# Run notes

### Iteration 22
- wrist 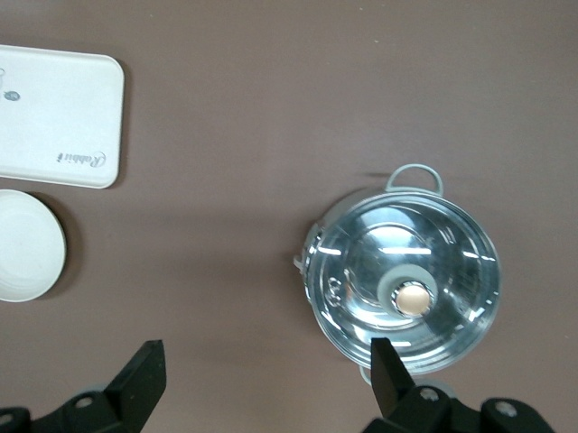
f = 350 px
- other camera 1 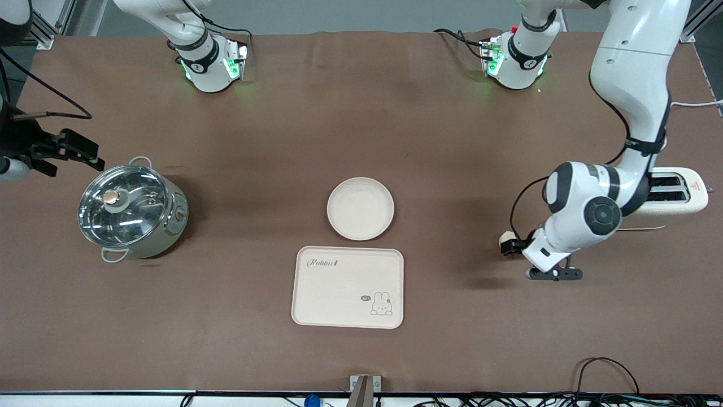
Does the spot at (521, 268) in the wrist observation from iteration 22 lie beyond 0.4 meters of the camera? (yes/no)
yes

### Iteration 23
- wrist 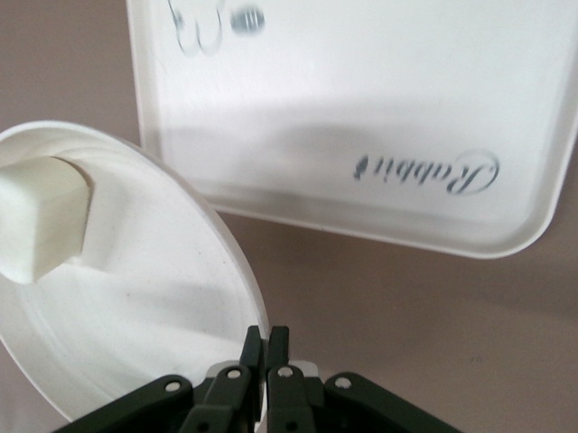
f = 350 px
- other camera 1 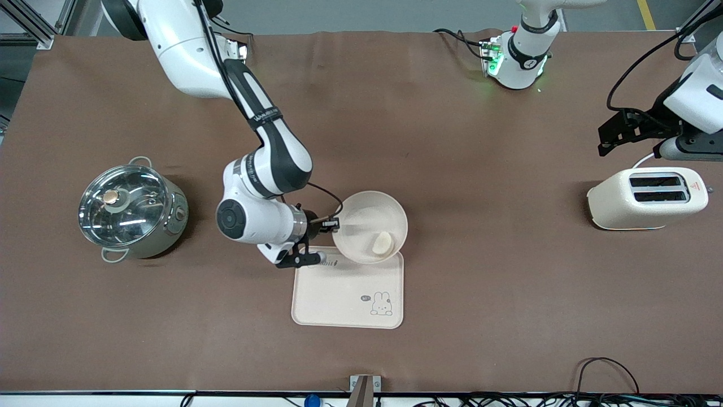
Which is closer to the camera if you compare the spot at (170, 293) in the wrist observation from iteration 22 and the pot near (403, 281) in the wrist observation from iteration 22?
pot near (403, 281) in the wrist observation from iteration 22
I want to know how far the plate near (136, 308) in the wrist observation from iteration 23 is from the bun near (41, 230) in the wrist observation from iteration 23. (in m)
0.071
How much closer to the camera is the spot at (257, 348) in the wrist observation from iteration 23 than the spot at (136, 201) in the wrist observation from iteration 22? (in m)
0.463
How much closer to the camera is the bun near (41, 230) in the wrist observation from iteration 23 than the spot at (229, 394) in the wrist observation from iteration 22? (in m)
0.444
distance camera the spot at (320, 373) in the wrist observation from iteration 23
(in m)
0.306
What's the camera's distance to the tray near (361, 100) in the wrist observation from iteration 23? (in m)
0.226
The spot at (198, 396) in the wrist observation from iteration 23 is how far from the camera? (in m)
0.112
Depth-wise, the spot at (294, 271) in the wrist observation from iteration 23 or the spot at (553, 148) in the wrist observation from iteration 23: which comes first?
spot at (553, 148) in the wrist observation from iteration 23
